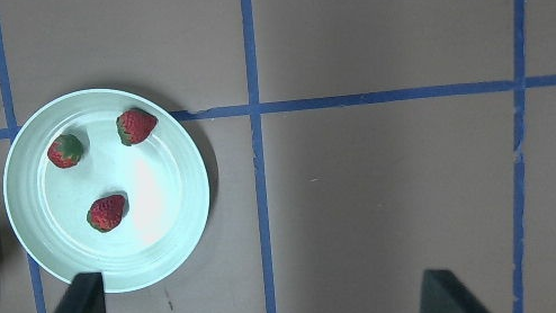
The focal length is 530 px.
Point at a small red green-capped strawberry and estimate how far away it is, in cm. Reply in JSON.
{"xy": [136, 124], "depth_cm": 47.4}
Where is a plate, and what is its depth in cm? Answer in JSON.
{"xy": [159, 172], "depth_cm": 50.6}
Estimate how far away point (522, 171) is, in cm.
48.4
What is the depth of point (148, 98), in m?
0.501
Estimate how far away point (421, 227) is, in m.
0.501
